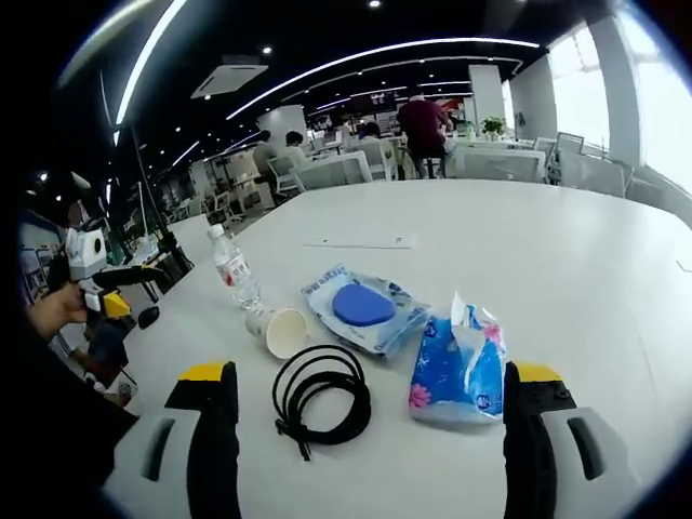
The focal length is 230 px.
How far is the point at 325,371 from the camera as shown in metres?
0.290

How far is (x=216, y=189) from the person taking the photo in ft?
13.955

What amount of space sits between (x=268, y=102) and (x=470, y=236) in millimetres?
5828

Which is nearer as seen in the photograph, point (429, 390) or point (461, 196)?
point (429, 390)

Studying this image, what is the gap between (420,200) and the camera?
30.28 inches

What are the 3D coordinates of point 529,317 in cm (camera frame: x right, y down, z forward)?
(25.3, 8.1, 28.1)

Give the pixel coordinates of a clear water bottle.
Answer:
(234, 270)

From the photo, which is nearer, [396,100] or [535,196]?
[535,196]

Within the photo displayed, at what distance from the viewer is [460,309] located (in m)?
0.246

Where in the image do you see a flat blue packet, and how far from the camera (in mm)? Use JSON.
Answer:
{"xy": [366, 309], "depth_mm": 357}

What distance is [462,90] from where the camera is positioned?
3.972m

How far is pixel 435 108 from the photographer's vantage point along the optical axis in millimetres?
2123

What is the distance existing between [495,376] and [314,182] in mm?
1281

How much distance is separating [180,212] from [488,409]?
5175 millimetres

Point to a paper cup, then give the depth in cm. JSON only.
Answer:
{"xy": [278, 330], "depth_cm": 30.5}

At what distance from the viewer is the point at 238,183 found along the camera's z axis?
4.182 meters

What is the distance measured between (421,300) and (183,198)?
5.695 meters

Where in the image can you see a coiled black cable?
(321, 397)

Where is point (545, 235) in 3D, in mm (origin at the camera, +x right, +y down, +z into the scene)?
(454, -75, 443)

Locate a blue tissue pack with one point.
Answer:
[460,362]

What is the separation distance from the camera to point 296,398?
0.816ft

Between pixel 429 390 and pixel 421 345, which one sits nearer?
pixel 429 390
